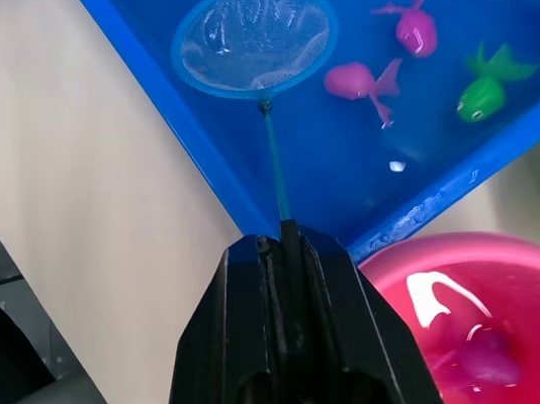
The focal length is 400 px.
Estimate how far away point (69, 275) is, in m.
0.231
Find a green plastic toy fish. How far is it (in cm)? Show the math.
Location: (482, 99)
Edges: (457, 111), (510, 55)
Size in pixels = sqrt((510 - 457)**2 + (111 - 55)**2) = 77 px
Actual size ~ 3.8 cm
Depth = focal length * actual size / size in pixels = 400 * 3.8 / 77 = 19.7 cm
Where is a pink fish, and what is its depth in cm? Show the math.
Location: (352, 82)
Edges: (327, 91), (398, 93)
Size in pixels = sqrt((398 - 327)**2 + (93 - 91)**2) = 71 px
Actual size ~ 3.5 cm
Depth = focal length * actual size / size in pixels = 400 * 3.5 / 71 = 19.7 cm
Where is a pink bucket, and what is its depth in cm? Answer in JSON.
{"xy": [455, 286], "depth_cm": 17.5}
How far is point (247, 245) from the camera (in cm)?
8.0
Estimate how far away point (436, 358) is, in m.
0.180
